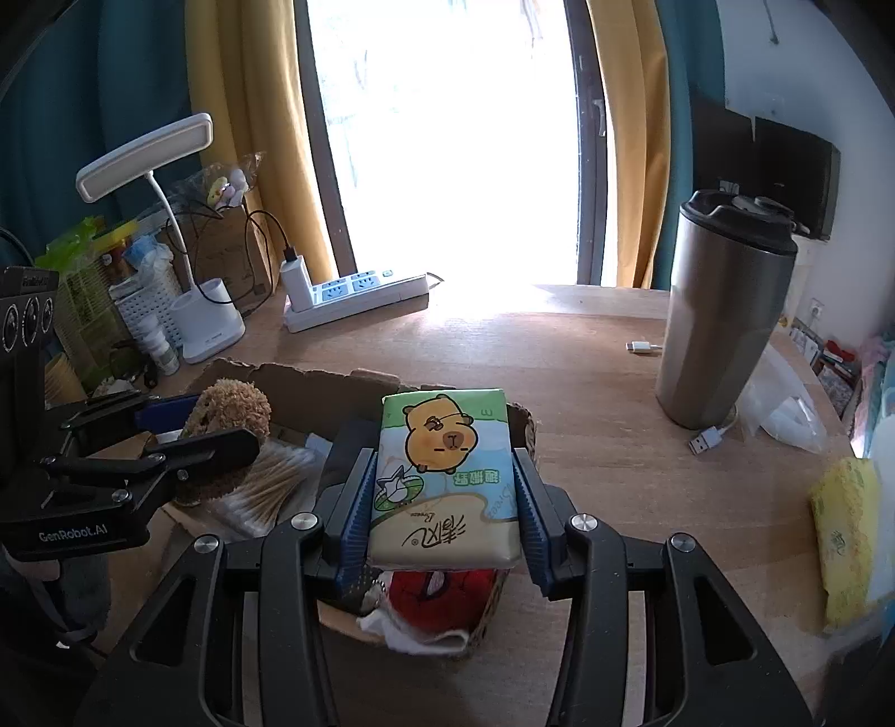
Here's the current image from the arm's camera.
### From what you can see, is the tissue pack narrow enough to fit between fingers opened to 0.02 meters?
no

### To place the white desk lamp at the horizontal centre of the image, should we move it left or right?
right

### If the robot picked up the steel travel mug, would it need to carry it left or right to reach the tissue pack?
left

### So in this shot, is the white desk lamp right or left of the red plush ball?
left

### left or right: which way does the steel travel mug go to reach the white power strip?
left

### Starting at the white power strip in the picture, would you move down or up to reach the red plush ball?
down

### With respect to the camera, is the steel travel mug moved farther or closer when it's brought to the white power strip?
farther

